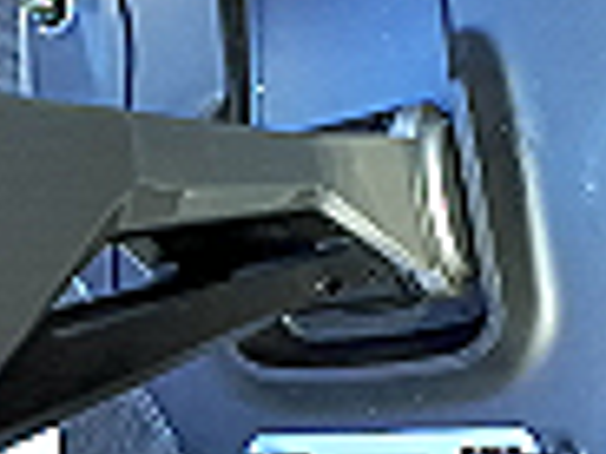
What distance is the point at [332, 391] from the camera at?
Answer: I'd estimate 45.0 cm.
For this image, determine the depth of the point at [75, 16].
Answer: 55.2 cm.
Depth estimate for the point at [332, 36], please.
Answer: Around 45.1 cm.
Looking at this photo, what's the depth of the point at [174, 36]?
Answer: Depth: 50.2 cm.
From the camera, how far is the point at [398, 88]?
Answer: Looks like 42.5 cm.
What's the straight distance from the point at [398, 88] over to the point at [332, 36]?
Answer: Around 7.1 cm, point to point.
